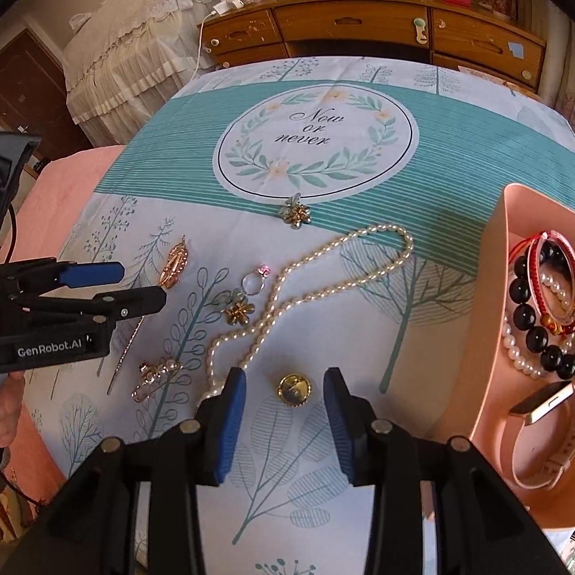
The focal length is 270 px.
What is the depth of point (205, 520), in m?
0.13
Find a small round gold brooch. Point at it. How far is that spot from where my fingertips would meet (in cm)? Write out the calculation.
Where the fingertips would meet: pixel (286, 379), depth ≈ 12.9 cm
Small round gold brooch: pixel (294, 388), depth ≈ 14.7 cm
Ahead = object depth - fingertip depth = 14.7 - 12.9 = 1.8 cm
Right of the fingertips ≈ 0.5 cm
Down from the fingertips ≈ 1.0 cm
Straight-line distance = sqrt(ahead^2 + right^2 + down^2) = sqrt(1.8^2 + 0.5^2 + 1.0^2) = 2.1 cm
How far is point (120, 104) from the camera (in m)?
1.00
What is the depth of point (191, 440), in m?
0.07
